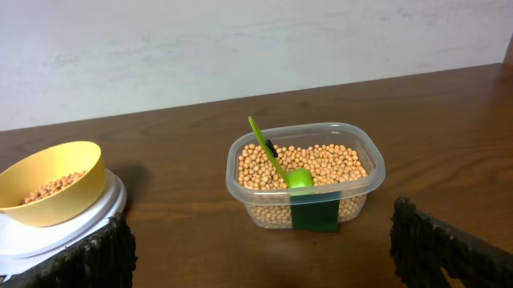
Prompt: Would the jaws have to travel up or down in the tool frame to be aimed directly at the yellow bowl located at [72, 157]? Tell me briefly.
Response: It's down in the gripper's frame.

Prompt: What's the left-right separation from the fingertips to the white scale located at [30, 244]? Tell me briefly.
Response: Around 0.235 meters left.

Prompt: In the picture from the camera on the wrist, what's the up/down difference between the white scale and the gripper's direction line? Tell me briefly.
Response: 0.139 meters down.

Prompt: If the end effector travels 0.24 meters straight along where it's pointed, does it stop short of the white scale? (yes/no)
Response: No.

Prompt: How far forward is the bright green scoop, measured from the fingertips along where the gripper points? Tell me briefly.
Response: 0.163 meters in the pointing direction.

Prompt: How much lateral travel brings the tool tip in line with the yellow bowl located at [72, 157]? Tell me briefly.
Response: Should be 0.250 meters left.

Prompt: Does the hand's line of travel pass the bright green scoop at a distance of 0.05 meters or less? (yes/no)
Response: No.

